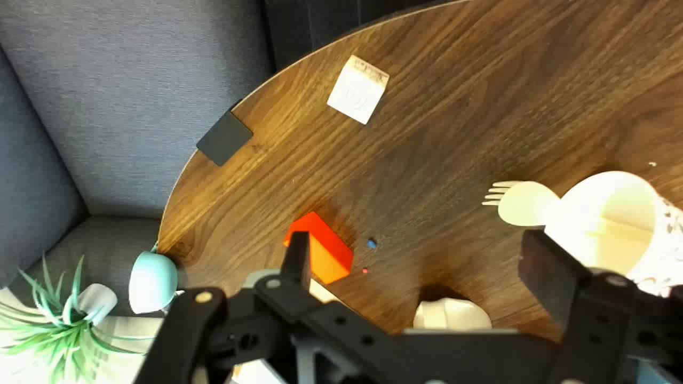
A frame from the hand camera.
**Distance of the small pale block seen at (358, 89) from the lens? No need to be exact.**
Roughly 27 cm.

**Say whether the cream mug seen at (453, 314) sits closer to the lens than pixel (138, 93) does.**
Yes.

**Estimate the real-world distance between the cream mug seen at (453, 314) and pixel (338, 88). No need to be exact.**
Roughly 22 cm.

**Is pixel (50, 216) at a shallower depth than pixel (376, 132)?**
No.

**Which is closer to where the photo was taken from, pixel (338, 88) or the pale spoon seen at (525, 204)?**
Pixel (338, 88).

**Work out how far the red block seen at (325, 250) is from the small pale block seen at (358, 89). No need to be exact.**
Roughly 14 cm.

**How far from the camera would you say the red block seen at (325, 250) is? No need to be exact.**
Roughly 34 cm.

**Depth estimate for pixel (71, 187), please. No need to be exact.**
Roughly 109 cm.

